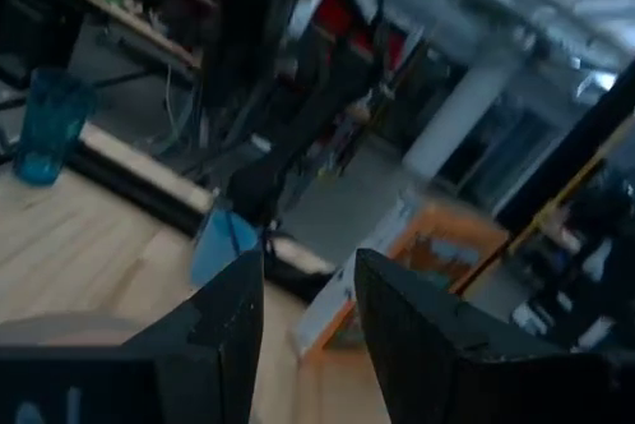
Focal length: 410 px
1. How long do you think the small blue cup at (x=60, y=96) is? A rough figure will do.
About 7in, I think.
